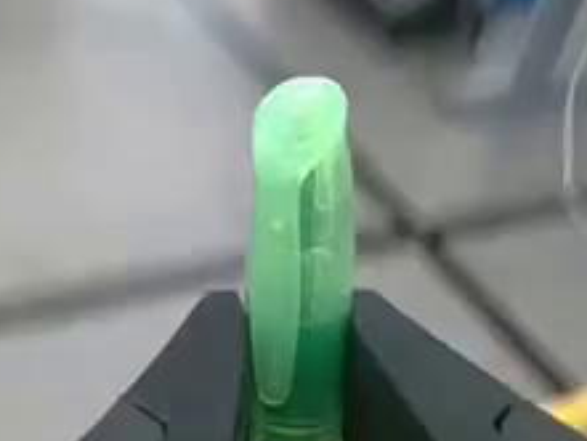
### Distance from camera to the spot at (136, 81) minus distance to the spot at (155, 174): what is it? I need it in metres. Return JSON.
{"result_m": 0.36}

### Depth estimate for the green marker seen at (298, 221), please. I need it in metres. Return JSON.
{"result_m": 0.10}

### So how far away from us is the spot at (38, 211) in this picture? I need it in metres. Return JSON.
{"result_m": 2.05}

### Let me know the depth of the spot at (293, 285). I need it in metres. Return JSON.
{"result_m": 0.10}

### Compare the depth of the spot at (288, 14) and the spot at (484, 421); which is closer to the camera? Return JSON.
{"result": "spot at (484, 421)"}

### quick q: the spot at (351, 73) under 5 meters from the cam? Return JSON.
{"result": true}

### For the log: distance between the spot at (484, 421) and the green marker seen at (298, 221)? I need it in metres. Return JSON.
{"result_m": 0.03}

